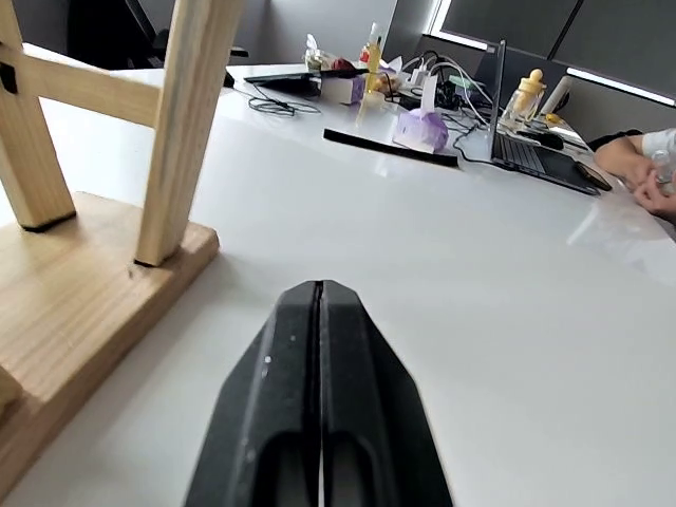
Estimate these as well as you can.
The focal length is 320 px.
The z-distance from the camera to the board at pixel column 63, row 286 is 182 millimetres.
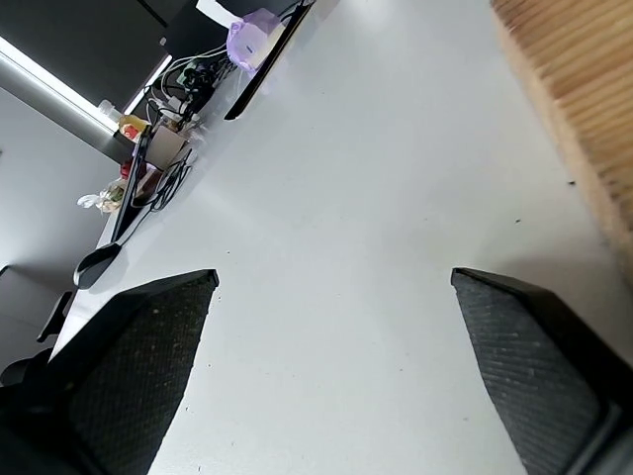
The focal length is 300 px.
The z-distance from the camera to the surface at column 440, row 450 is 87 millimetres.
